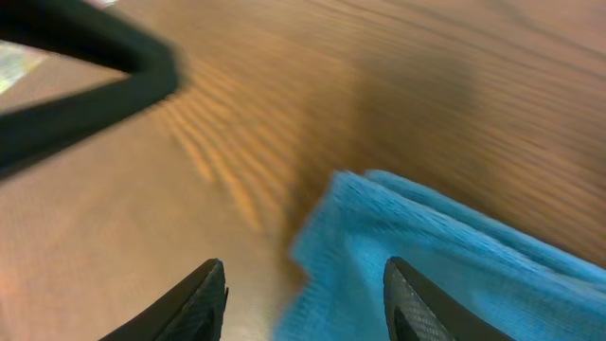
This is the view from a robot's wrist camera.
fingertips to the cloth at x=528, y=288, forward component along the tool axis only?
2.9 centimetres

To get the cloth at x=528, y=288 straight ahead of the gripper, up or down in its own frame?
down

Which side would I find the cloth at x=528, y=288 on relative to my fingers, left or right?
right

